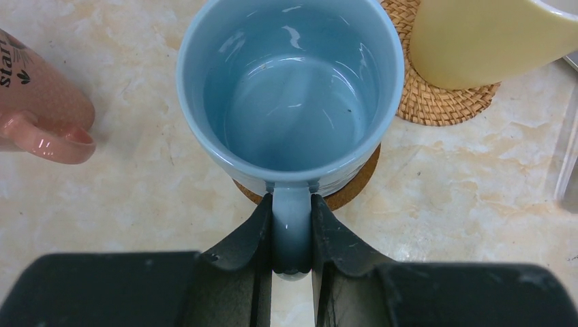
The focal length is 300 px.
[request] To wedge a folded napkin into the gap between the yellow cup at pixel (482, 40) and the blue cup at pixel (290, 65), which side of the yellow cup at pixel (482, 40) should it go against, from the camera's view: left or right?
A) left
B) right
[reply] A
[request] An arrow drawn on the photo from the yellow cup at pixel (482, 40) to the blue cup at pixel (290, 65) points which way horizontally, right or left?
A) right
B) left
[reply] B
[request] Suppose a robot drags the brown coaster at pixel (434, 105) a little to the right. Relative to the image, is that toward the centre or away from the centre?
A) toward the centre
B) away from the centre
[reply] B
